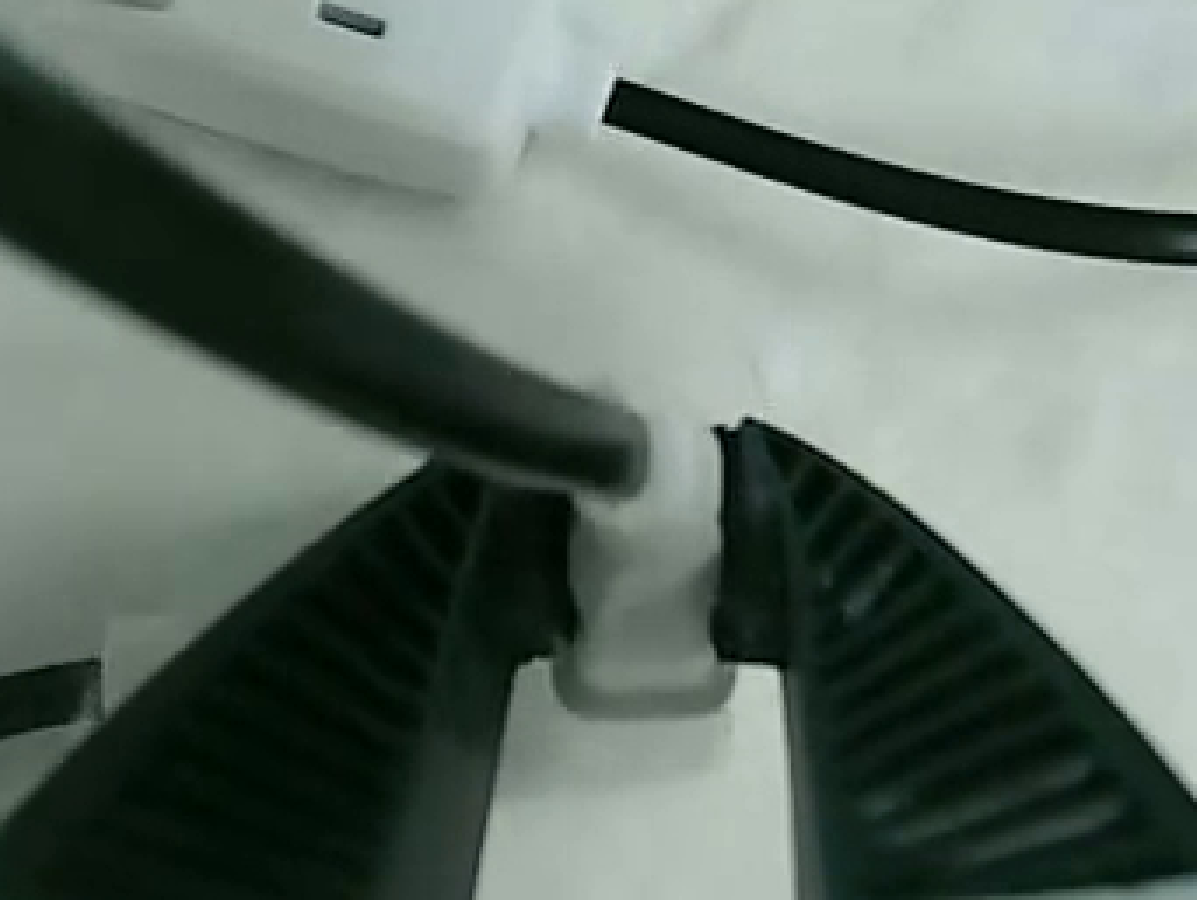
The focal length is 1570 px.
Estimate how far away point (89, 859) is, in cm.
8.5
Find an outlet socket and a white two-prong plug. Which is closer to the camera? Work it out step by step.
Outlet socket: at (348, 19), depth ≈ 15.0 cm
White two-prong plug: at (645, 607), depth ≈ 12.2 cm
Compare the depths: 12.2 < 15.0
Closer to the camera: white two-prong plug
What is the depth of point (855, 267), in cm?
16.1
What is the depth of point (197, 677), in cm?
10.0
